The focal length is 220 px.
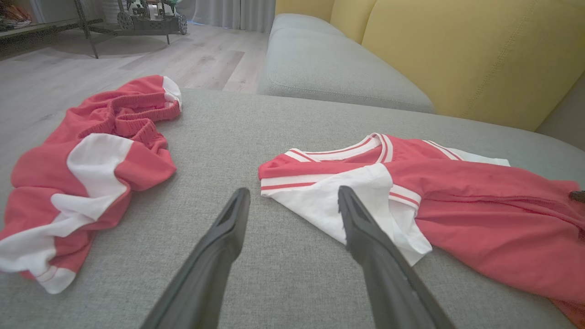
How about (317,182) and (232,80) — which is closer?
(317,182)

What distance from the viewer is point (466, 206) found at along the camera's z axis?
0.223 meters

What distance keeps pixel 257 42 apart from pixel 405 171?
2779 mm

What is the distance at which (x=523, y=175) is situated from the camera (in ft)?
0.809

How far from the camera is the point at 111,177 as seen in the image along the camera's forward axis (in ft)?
0.570

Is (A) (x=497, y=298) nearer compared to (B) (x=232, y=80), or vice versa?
(A) (x=497, y=298)

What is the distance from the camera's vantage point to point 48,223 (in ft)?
0.526

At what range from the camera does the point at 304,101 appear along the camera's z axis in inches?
17.77

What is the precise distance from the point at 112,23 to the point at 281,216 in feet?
10.541

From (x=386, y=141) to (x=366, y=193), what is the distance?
0.406ft

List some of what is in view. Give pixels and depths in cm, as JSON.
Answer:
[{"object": "wooden floor", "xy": [137, 59], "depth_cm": 162.4}, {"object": "wheeled cart", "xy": [151, 16], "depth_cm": 220.4}]

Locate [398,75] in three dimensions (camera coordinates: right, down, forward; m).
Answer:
(0.401, -0.306, 0.826)

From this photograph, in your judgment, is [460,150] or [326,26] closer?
[460,150]

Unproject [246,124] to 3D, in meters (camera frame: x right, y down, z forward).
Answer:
(-0.066, -0.050, 0.335)

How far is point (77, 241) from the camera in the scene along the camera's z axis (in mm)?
162

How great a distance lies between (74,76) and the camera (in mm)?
1266

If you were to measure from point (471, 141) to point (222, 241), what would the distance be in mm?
464

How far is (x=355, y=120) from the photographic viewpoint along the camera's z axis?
388 mm
